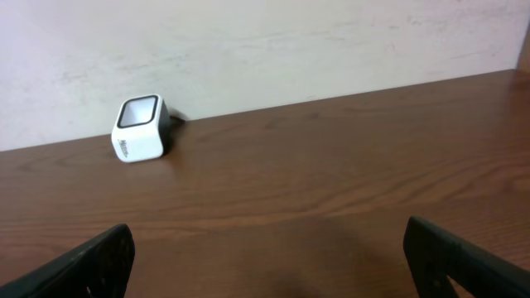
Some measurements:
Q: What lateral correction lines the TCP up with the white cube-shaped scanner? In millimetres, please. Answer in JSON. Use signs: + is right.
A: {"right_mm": -213}
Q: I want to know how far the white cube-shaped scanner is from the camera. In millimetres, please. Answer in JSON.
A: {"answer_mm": 470}
